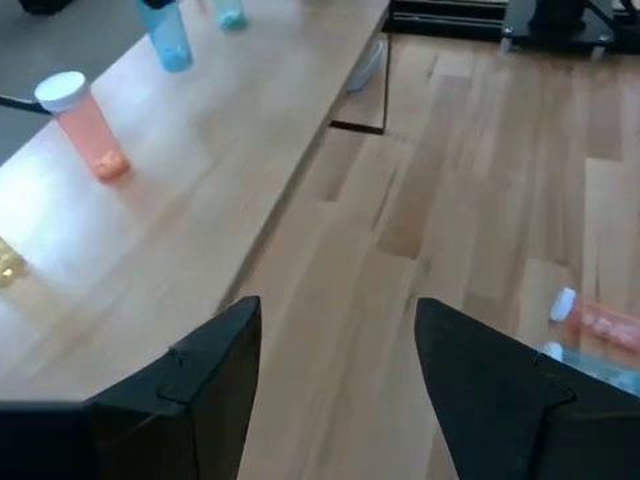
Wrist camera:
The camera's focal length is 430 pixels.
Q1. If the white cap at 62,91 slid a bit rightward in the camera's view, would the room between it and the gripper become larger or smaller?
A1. smaller

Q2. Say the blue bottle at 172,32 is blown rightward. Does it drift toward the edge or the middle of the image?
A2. the middle

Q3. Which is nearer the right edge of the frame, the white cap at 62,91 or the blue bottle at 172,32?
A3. the blue bottle

